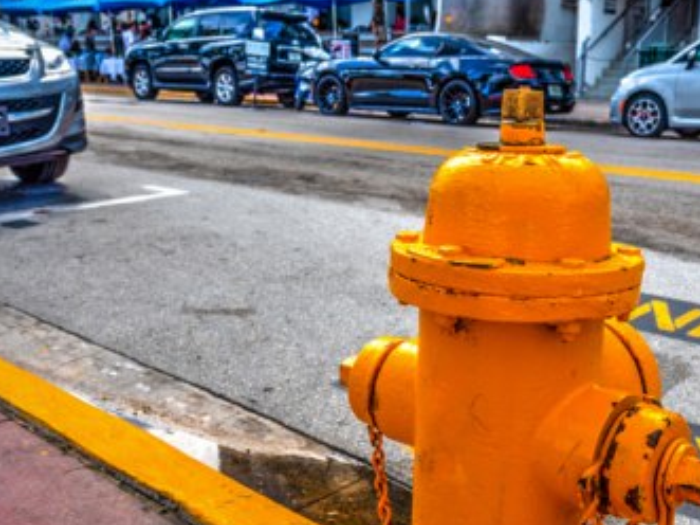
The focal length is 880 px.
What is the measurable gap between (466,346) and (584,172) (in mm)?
266

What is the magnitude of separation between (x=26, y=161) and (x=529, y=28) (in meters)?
22.6

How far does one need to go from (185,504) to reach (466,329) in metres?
1.57

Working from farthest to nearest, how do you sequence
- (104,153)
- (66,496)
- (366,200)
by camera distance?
1. (104,153)
2. (366,200)
3. (66,496)

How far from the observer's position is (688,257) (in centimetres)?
525

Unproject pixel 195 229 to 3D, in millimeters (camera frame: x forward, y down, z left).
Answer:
(6173, -221, 1048)

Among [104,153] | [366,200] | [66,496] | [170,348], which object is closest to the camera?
[66,496]

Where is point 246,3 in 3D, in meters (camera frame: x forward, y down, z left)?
(22.98, -6.57, 2.59)

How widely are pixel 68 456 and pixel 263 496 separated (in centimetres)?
66

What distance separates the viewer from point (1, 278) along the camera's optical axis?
5.04 m

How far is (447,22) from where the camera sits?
24493 mm

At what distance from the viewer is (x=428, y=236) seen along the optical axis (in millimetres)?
1180

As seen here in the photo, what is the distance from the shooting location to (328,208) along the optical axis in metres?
6.82

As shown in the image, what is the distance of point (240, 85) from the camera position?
18.2 metres

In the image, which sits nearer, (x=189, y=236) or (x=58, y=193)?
(x=189, y=236)

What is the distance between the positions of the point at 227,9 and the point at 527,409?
18.3 m

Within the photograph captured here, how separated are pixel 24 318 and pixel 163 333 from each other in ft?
2.40

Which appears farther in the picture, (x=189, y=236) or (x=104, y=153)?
(x=104, y=153)

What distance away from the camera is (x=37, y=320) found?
4.27m

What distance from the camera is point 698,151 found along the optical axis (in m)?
10.8

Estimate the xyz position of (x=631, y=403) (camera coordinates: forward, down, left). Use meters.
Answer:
(1.10, 0.18, -0.36)

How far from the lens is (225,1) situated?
26.5m

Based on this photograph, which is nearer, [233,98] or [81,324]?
[81,324]
